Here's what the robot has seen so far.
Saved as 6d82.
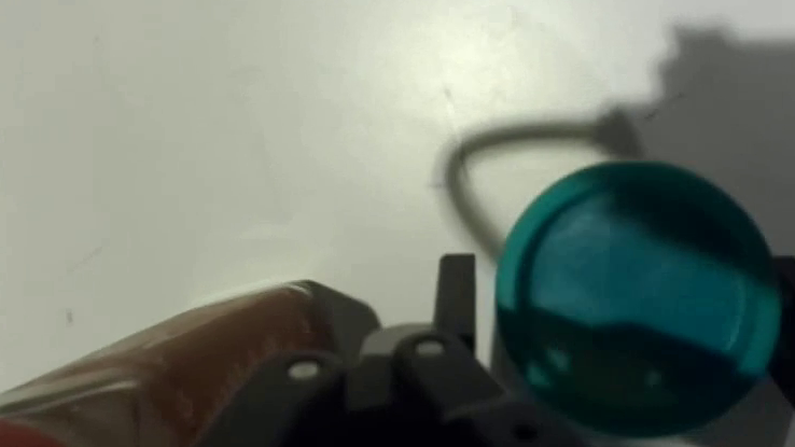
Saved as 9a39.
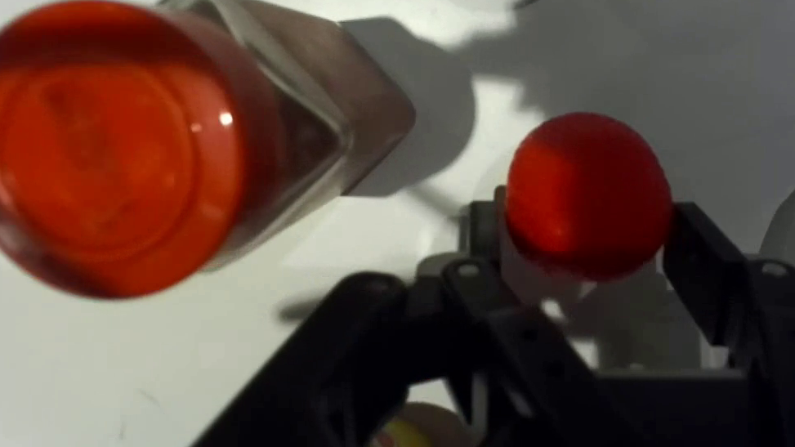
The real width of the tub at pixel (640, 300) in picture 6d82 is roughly 0.05 meters.
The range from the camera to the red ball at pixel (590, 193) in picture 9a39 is 0.14 meters.
